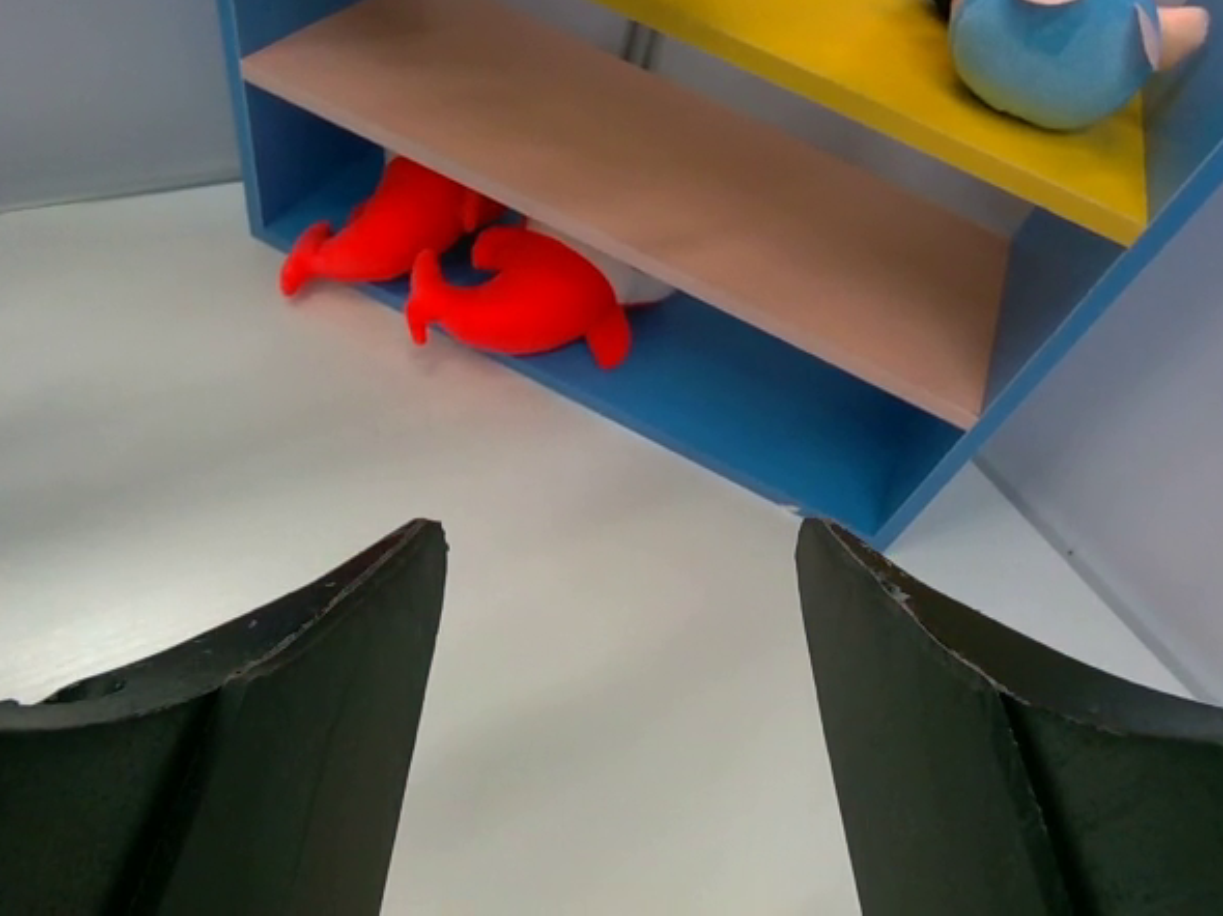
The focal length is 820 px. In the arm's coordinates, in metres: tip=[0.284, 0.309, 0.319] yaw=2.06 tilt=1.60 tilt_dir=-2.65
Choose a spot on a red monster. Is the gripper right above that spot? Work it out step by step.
Red monster: at (504, 272)
Spot straight below the gripper: (459, 899)
Error right in the image ≈ -0.025 m (measured in the arm's xy plane; from this camera angle, the point appears right of the landing spot)
Error up in the image ≈ 0.363 m
Image right, in the arm's axes = (cos(yaw), sin(yaw)) = (cos(2.06), sin(2.06)) = (-0.470, 0.883)
Image up, in the arm's axes = (-sin(yaw), cos(yaw)) = (-0.883, -0.470)
Move = error right × image right + error up × image up = -0.025 × (-0.470, 0.883) + 0.363 × (-0.883, -0.470) = (-0.309, -0.193) m
New position = tip + move = (0.284, 0.309) + (-0.309, -0.193) = (-0.025, 0.116) m
Length of the move = √((-0.309)² + (-0.193)²) = 0.364 m
Lined up (within 0.02 m)? 0.364 ≥ 0.02, so no
